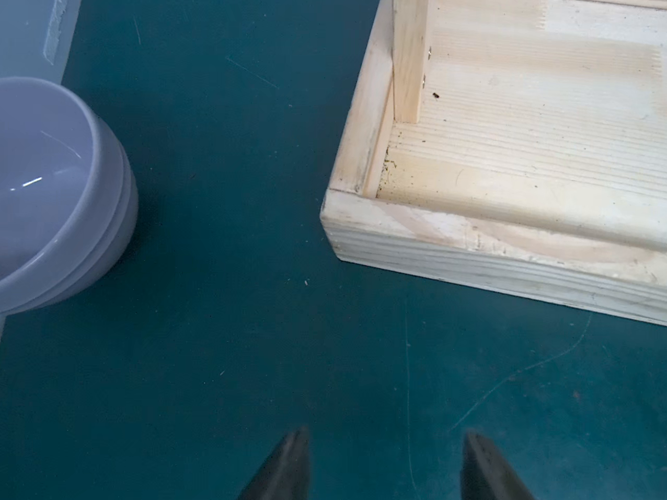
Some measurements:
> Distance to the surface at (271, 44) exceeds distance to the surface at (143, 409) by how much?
3.0in
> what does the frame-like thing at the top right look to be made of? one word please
wood
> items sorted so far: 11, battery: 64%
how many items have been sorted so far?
11 items have been sorted so far.
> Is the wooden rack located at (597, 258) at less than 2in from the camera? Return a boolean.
False
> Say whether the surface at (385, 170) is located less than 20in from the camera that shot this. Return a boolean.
True
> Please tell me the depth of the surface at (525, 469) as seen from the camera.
6.2in
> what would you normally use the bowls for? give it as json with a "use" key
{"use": "holding food"}
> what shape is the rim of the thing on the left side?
its rim is round.
